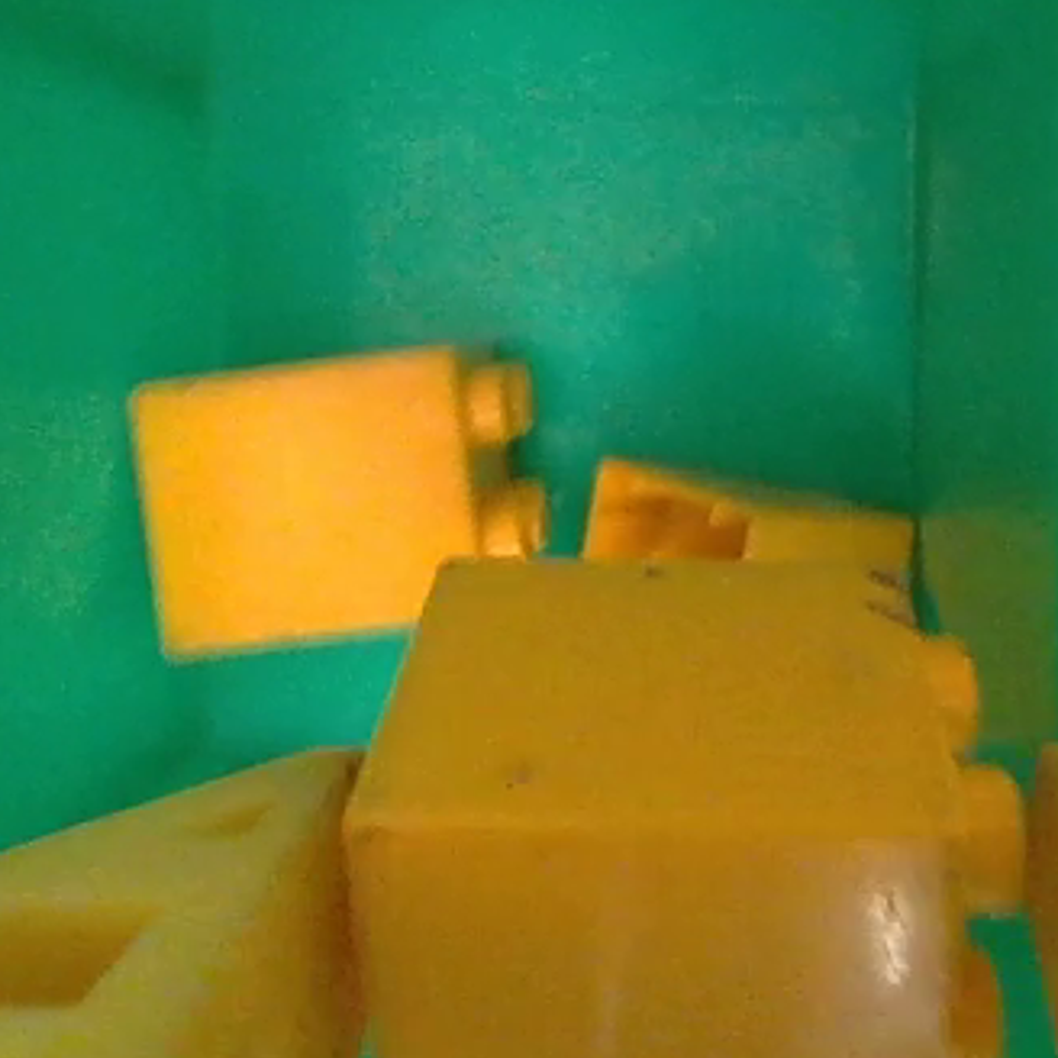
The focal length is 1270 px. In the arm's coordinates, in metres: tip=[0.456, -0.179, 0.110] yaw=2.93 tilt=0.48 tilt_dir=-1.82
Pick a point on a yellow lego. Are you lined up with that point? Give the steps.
Yellow lego: at (649, 830)
Spot straight below the gripper: (703, 815)
Offset right in the picture ≈ -0.004 m
Offset up in the picture ≈ 0.007 m
Picture right, in the arm's axes = (cos(yaw), sin(yaw)) = (cos(2.93), sin(2.93)) = (-0.978, 0.210)
Picture up, in the arm's axes = (-sin(yaw), cos(yaw)) = (-0.210, -0.978)
Move = offset right × picture right + offset up × picture up = -0.004 × (-0.978, 0.210) + 0.007 × (-0.210, -0.978) = (0.002, -0.008) m
Goal = tip + move = (0.456, -0.179) + (0.002, -0.008) = (0.458, -0.187) m
Distance to move = √(0.002² + (-0.008)²) = 0.008 m
Lined up (within 0.02 m)? 0.008 < 0.02, so yes
